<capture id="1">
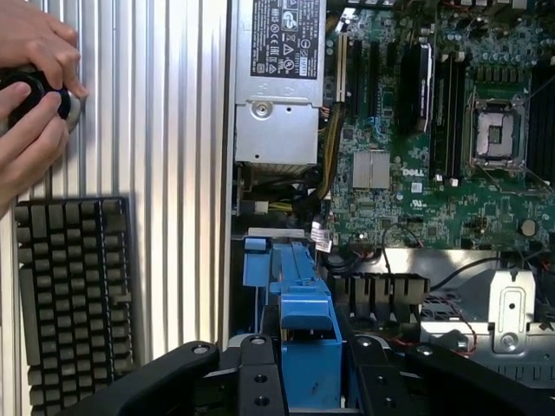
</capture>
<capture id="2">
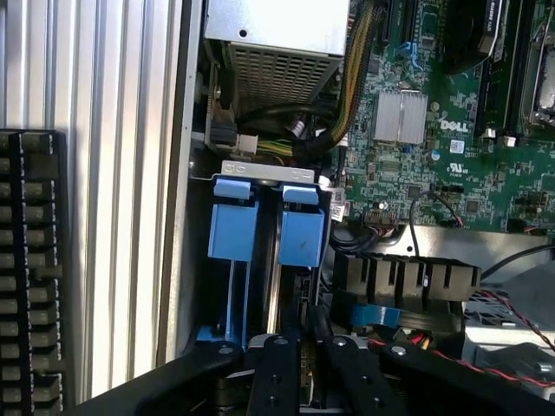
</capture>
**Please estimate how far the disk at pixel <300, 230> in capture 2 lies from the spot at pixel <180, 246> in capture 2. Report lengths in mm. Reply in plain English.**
Straight line: 57 millimetres.

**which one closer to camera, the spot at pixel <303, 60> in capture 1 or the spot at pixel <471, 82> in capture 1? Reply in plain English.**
It's the spot at pixel <303, 60> in capture 1.

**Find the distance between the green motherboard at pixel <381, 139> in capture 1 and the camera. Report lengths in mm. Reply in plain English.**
Roughly 412 millimetres from the viewpoint.

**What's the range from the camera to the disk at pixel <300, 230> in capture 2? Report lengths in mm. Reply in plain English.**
The disk at pixel <300, 230> in capture 2 sits about 167 millimetres away.

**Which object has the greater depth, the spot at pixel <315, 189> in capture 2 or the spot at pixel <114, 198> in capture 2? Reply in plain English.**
The more distant is the spot at pixel <114, 198> in capture 2.

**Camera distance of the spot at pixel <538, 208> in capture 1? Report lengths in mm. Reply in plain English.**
Roughly 425 millimetres.

